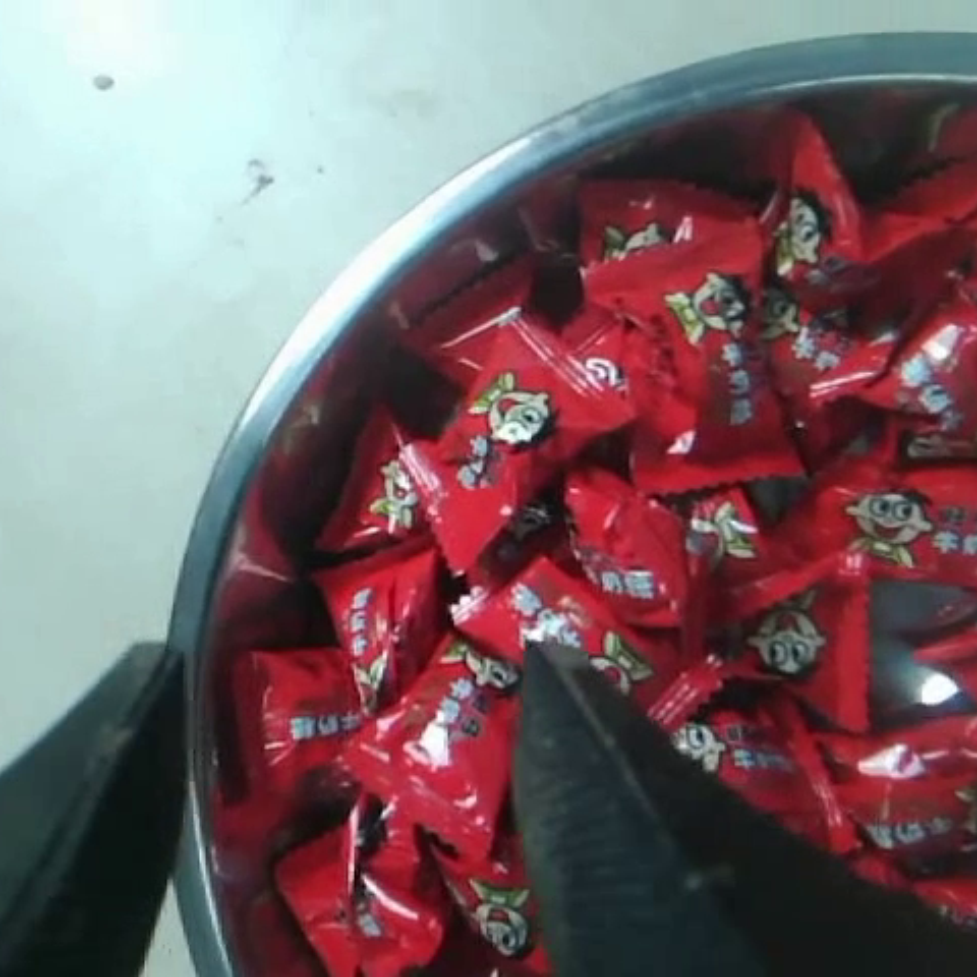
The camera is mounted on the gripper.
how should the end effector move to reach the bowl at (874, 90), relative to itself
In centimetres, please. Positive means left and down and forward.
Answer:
(-8.4, -6.9, 7.0)
